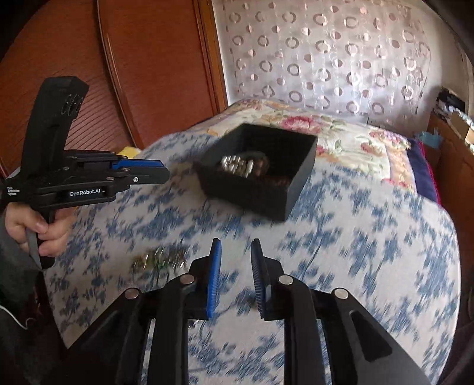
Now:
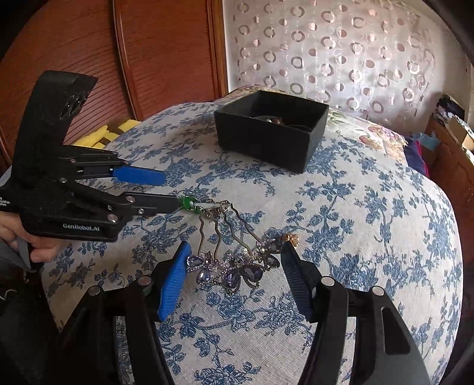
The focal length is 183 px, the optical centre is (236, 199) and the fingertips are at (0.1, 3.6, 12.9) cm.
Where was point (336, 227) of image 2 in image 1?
[313, 283]
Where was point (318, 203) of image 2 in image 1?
[297, 258]
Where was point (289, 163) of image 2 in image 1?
[270, 213]
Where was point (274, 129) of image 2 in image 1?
[251, 185]
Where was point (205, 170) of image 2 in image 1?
[188, 222]
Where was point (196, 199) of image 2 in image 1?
[179, 257]
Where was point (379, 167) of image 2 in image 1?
[373, 201]
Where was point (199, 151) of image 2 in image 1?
[184, 198]
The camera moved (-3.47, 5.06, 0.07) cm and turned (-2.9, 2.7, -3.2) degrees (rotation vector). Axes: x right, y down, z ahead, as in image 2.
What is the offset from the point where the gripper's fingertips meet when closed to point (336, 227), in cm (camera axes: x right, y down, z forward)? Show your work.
In image 1: (313, 283)
Lens distortion: too large to triangulate
Depth: about 15.7 cm
Right of the camera: about 9.7 cm
Down from the camera: about 2.7 cm
Offset = (right, down, depth) - fingertips = (9.7, 2.7, 15.7) - (0.1, 3.6, 12.9) = (9.6, -0.9, 2.8) cm
Would the fingertips close on that exact spot? no
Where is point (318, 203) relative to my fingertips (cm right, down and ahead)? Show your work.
In image 1: (297, 258)
Lens distortion: too large to triangulate
Depth: about 17.9 cm
Right of the camera: about 8.6 cm
Down from the camera: about 0.4 cm
Offset = (right, down, depth) - fingertips = (8.6, 0.4, 17.9) - (0.1, 3.6, 12.9) = (8.5, -3.2, 5.0) cm
Would the fingertips close on that exact spot? no
